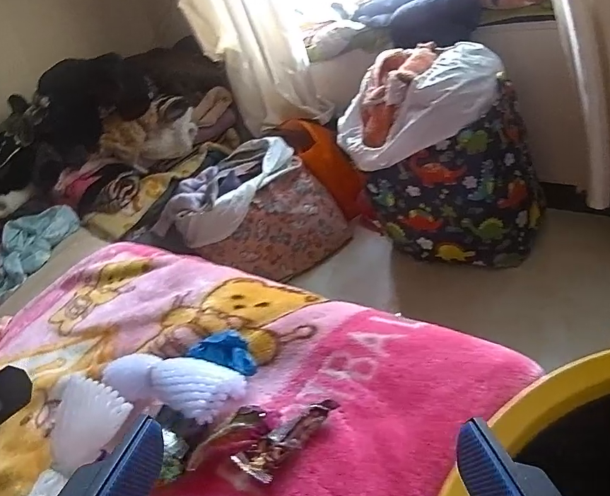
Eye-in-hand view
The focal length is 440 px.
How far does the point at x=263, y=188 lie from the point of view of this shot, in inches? approximately 56.2 inches
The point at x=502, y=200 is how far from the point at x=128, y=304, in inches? approximately 36.8 inches
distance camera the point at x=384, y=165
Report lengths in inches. approximately 43.0 inches
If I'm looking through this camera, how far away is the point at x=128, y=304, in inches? approximately 23.2 inches
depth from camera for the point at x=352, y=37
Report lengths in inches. approximately 60.5 inches
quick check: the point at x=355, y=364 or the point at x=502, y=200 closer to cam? the point at x=355, y=364
